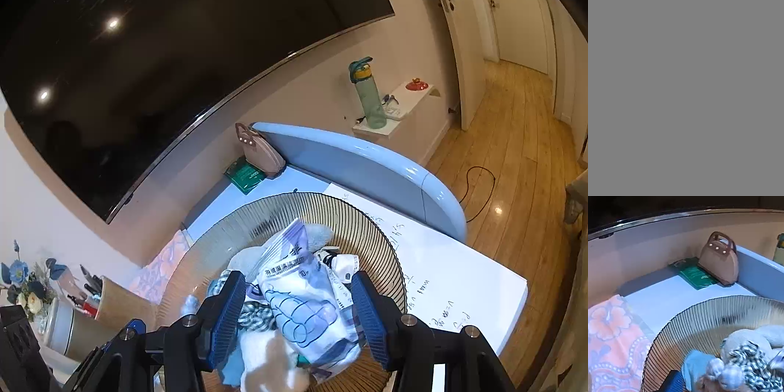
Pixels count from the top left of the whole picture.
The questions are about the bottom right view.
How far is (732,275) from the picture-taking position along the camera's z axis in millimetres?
410

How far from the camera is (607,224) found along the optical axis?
26.4 centimetres

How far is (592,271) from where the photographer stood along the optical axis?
0.38 m

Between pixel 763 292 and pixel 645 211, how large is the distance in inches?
11.49

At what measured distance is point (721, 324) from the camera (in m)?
0.29

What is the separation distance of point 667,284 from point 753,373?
0.984 feet

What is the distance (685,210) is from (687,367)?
0.876ft

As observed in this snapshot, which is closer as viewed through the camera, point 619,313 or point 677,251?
point 619,313

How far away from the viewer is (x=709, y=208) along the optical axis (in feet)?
1.18

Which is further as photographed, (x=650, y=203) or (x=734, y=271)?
(x=734, y=271)

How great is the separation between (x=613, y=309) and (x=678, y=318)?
0.18 m

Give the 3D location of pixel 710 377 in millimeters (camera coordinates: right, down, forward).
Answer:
(21, 78, 165)

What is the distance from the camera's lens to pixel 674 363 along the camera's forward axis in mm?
212

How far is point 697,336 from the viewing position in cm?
25.8

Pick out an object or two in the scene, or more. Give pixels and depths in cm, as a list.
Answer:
- checked scarf (760,371): 18.0 cm
- table (661,297): 40.0 cm
- cream plush (753,335): 22.7 cm
- ribbed amber plate (685,331): 24.3 cm

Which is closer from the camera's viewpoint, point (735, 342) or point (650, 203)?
point (735, 342)

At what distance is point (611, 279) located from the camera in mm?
424

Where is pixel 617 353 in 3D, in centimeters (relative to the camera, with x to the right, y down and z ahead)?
(-10.8, 8.4, 26.9)
